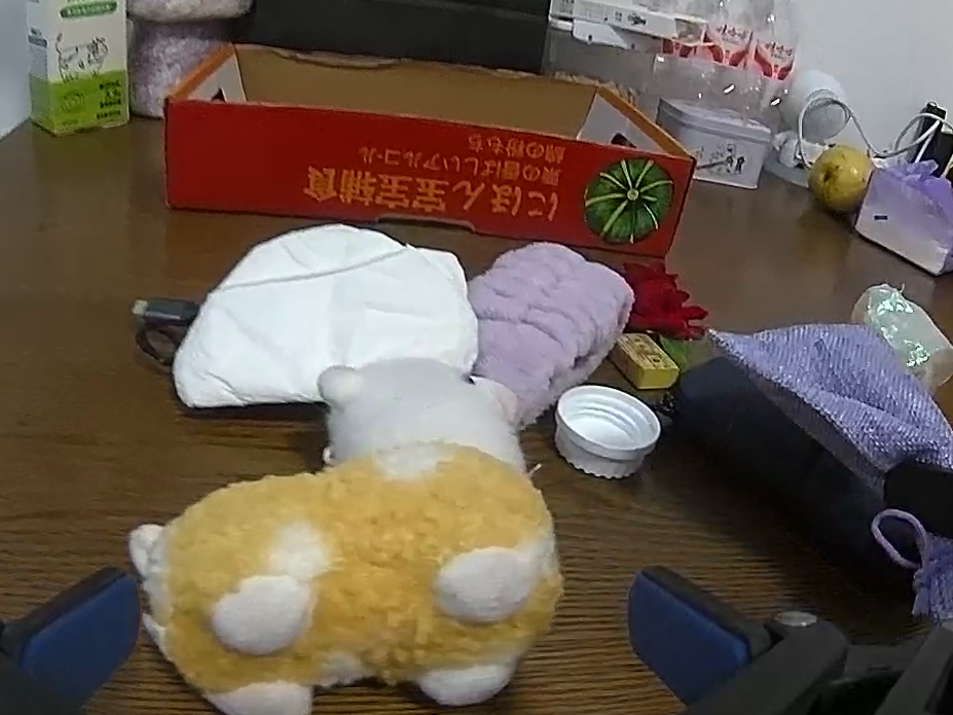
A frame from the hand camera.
- In standard image coordinates, is the x value of the white cloth at (327, 327) less than half the image width?
- yes
- An arrow in the image starts at the white bottle cap at (606, 428) and ends at the plush sheep. Ignoring vertical movement, which way does it point, left or right?
- left
- Should the camera swing right or left to bring the white cloth at (327, 327) toward the centre of the view?
- left
- Would 'it's to the left of the white bottle cap at (606, 428)' be a correct hint for locating the plush sheep in this photo?
- yes
- Which statement about distance from the camera is true: the plush sheep is nearer or the white bottle cap at (606, 428) is nearer?
- the plush sheep is nearer
